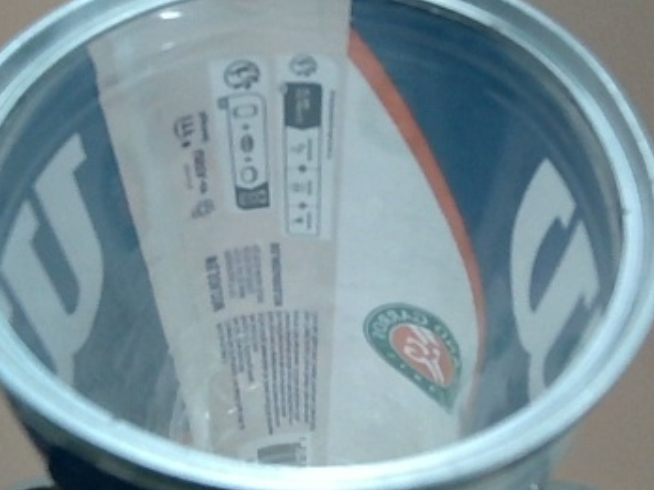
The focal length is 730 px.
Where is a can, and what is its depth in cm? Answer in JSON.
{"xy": [299, 229], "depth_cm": 16.6}
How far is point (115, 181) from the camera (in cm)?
14.0
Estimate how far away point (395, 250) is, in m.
0.16
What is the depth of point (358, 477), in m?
0.07
